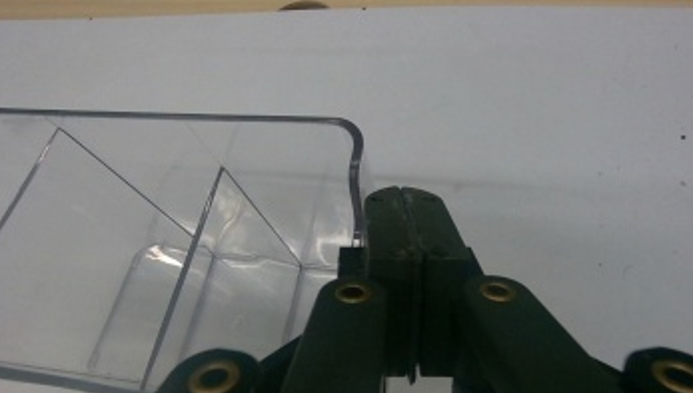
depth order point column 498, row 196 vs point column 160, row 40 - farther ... point column 160, row 40
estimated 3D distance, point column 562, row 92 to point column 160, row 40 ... 25 cm
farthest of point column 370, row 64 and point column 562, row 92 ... point column 370, row 64
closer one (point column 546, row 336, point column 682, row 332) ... point column 546, row 336
